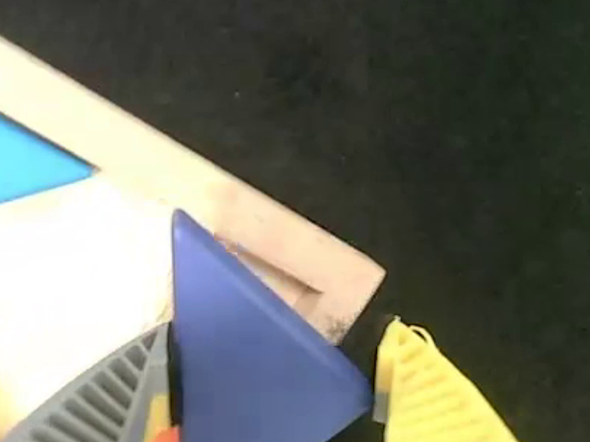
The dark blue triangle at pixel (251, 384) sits 4.7 in from the camera.
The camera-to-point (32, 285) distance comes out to 5.0 in.
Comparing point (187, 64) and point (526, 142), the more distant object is point (526, 142).
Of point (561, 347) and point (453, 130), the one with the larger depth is point (561, 347).
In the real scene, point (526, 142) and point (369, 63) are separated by 1.7 in, point to point.
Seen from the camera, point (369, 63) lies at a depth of 5.5 in.
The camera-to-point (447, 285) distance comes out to 6.3 in.
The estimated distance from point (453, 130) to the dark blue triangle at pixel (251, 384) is 2.9 in.
